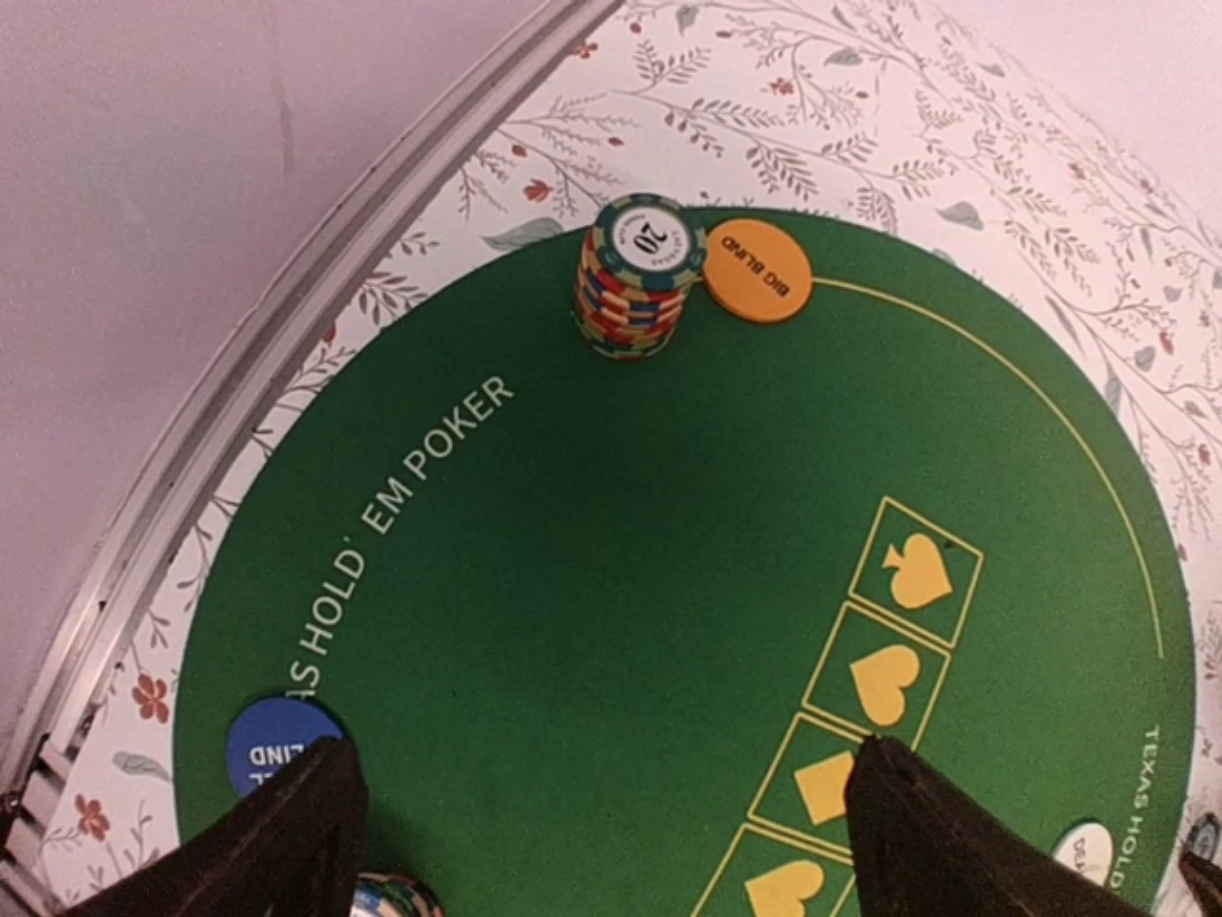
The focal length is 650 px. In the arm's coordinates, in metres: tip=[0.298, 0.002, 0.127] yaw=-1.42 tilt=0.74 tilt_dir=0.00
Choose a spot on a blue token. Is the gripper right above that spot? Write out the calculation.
Blue token: at (273, 730)
Where the gripper would land: (560, 703)
Gap right in the image: about -0.098 m
Gap up in the image: about -0.015 m
Image right, in the arm's axes = (cos(yaw), sin(yaw)) = (cos(-1.42), sin(-1.42)) = (0.150, -0.989)
Image up, in the arm's axes = (-sin(yaw), cos(yaw)) = (0.989, 0.150)
Move = gap right * image right + gap up * image up = -0.098 * (0.150, -0.989) + (-0.015) * (0.989, 0.150) = (-0.030, 0.095) m
Goal = tip + move = (0.298, 0.002) + (-0.030, 0.095) = (0.268, 0.097) m
Distance to move = sqrt((-0.030)^2 + 0.095^2) = 0.100 m
Lined up (within 0.02 m)? 0.100 >= 0.02, so no
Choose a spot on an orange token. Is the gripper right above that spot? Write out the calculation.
Orange token: at (757, 268)
Where the gripper would land: (560, 703)
Gap right in the image: about 0.078 m
Gap up in the image: about 0.168 m
Image right, in the arm's axes = (cos(yaw), sin(yaw)) = (cos(-1.42), sin(-1.42)) = (0.150, -0.989)
Image up, in the arm's axes = (-sin(yaw), cos(yaw)) = (0.989, 0.150)
Move = gap right * image right + gap up * image up = 0.078 * (0.150, -0.989) + 0.168 * (0.989, 0.150) = (0.178, -0.052) m
Goal = tip + move = (0.298, 0.002) + (0.178, -0.052) = (0.476, -0.050) m
Distance to move = sqrt(0.178^2 + (-0.052)^2) = 0.185 m
Lined up (within 0.02 m)? 0.185 >= 0.02, so no
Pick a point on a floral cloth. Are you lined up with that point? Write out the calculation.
Floral cloth: at (867, 113)
Where the gripper would land: (560, 703)
Gap right in the image: about 0.161 m
Gap up in the image: about 0.285 m
Image right, in the arm's axes = (cos(yaw), sin(yaw)) = (cos(-1.42), sin(-1.42)) = (0.150, -0.989)
Image up, in the arm's axes = (-sin(yaw), cos(yaw)) = (0.989, 0.150)
Move = gap right * image right + gap up * image up = 0.161 * (0.150, -0.989) + 0.285 * (0.989, 0.150) = (0.306, -0.116) m
Goal = tip + move = (0.298, 0.002) + (0.306, -0.116) = (0.604, -0.114) m
Distance to move = sqrt(0.306^2 + (-0.116)^2) = 0.327 m
Lined up (within 0.02 m)? 0.327 >= 0.02, so no
